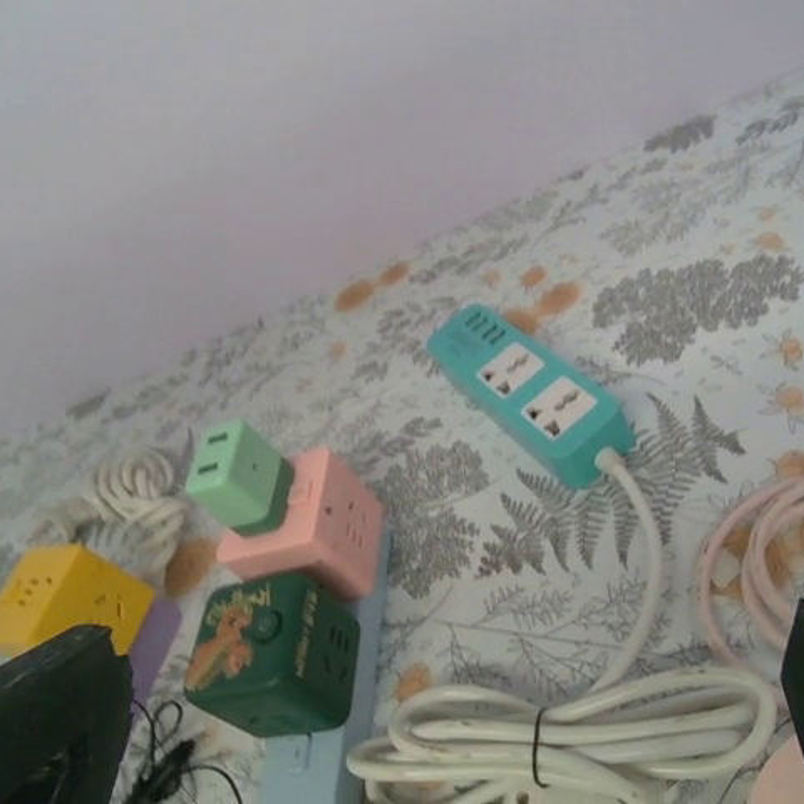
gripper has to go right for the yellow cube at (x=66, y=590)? no
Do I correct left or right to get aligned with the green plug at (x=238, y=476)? left
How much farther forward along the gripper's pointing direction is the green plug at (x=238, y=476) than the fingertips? approximately 21.2 cm
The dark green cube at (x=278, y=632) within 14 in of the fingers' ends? yes
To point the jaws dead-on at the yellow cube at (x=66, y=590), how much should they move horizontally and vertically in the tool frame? left 22.4 cm and down 18.8 cm
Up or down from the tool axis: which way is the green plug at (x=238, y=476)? down
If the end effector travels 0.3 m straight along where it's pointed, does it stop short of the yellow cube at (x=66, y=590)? no
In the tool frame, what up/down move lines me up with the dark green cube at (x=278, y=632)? down 15.1 cm
